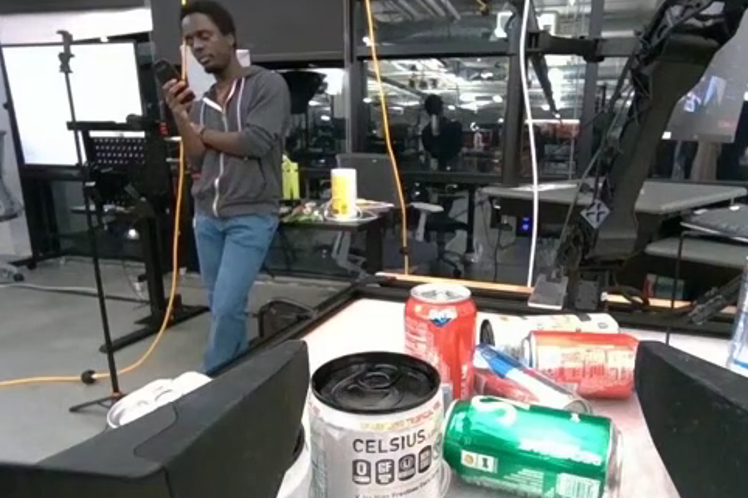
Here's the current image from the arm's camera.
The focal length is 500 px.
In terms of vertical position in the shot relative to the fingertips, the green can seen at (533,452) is further down.
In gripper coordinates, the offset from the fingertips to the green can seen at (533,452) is 6.6 cm right, 18.0 cm down and 18.8 cm forward.
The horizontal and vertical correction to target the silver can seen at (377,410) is 2.8 cm left and 6.6 cm down.
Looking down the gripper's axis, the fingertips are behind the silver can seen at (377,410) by 7.5 cm.
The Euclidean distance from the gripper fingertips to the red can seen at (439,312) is 31.4 cm.
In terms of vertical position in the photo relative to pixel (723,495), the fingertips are further up.
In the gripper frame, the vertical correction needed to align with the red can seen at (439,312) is 12.1 cm down.
